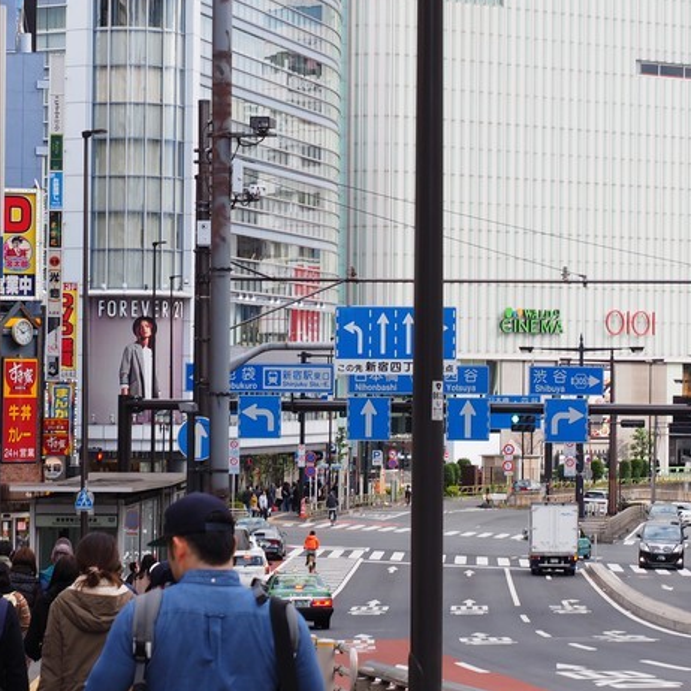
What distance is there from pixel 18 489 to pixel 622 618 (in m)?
15.0

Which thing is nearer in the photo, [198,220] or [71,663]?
[71,663]

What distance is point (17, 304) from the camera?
196 feet

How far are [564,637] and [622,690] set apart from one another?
1519cm

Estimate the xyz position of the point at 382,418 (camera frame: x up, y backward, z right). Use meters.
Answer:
(-1.37, -40.06, 0.69)

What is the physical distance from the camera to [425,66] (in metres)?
11.9

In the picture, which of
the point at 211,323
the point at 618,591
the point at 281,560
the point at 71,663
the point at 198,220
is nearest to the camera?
the point at 71,663

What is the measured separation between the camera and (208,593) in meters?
7.03

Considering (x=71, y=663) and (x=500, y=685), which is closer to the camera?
(x=71, y=663)

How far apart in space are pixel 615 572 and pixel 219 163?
57.6 m

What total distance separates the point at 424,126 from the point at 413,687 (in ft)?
10.1

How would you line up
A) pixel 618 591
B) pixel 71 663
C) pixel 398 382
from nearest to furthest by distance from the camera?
1. pixel 71 663
2. pixel 398 382
3. pixel 618 591

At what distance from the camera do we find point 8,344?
63.0 metres

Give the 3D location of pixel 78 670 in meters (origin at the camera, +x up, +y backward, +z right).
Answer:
(-1.72, -11.35, -1.41)

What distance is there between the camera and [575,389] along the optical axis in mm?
58538

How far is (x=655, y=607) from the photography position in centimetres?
5077

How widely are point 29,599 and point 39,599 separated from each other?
0.80 metres

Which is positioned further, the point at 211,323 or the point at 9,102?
the point at 9,102

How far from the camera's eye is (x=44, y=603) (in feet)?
49.1

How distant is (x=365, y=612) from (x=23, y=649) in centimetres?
4456

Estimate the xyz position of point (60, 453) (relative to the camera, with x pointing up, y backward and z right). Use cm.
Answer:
(-330, -6513, -867)

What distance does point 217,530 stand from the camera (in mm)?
7172

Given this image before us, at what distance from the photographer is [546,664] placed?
3570 cm
